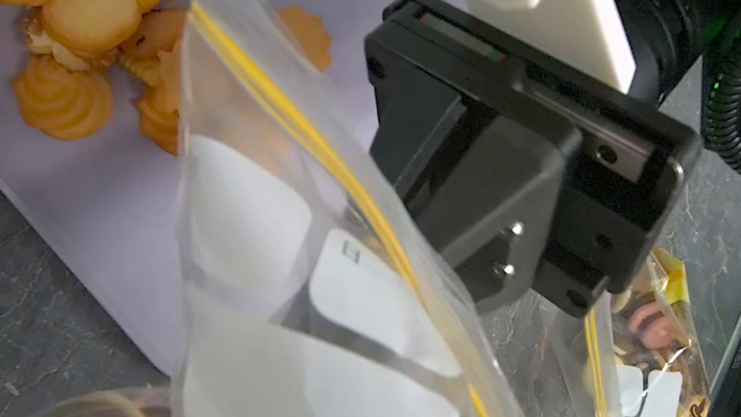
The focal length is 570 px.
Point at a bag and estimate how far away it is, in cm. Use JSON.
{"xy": [625, 353], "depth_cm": 33.3}
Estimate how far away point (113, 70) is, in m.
0.29
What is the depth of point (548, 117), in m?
0.15
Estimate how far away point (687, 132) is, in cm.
14.6
